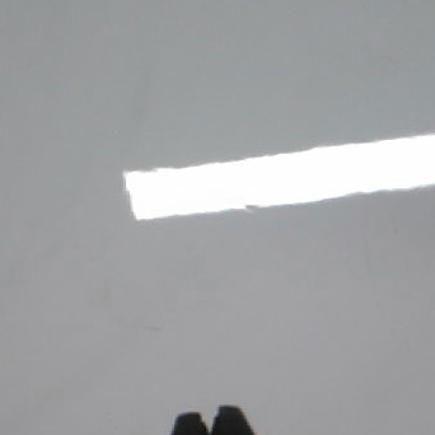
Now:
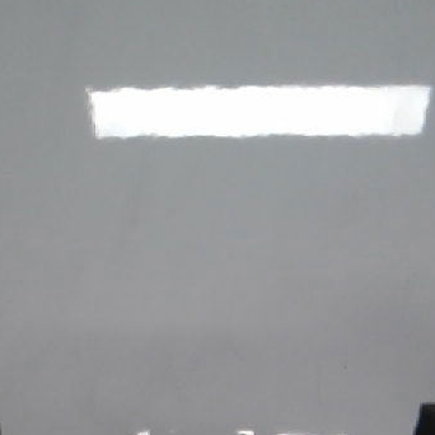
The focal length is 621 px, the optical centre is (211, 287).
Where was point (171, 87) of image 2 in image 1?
out of view
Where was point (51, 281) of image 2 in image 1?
[60, 178]
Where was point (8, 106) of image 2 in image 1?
[10, 16]
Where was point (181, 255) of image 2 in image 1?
[197, 136]
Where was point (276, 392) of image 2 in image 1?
[319, 266]
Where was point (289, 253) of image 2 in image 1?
[316, 120]
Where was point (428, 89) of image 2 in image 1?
out of view
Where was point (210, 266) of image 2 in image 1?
[230, 143]
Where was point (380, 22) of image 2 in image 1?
out of view
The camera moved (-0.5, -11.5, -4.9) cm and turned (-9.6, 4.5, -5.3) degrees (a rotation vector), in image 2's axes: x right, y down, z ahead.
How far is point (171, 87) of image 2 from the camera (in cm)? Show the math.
Match in image 1: out of view, so can't triangulate
Depth ~ 36.4 cm
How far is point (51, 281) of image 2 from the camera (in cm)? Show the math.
Match in image 1: (60, 178)
Lens distortion: small
With the camera's turn undone = (60, 178) rotated by (9.6, -4.5, 5.3) degrees = (15, 46)
Parallax in y = 46 - 281 = -235 px
Pixels from centre = 46 - 287 = -241 px
Depth = (focal length * move down - pixels from centre * move ahead) / parallax = (621 * (-11.5) - (-241) * (-4.9)) / (-235) = (-7141.5 - 1180.9) / (-235) = -8322.4 / (-235) = 35.4 cm
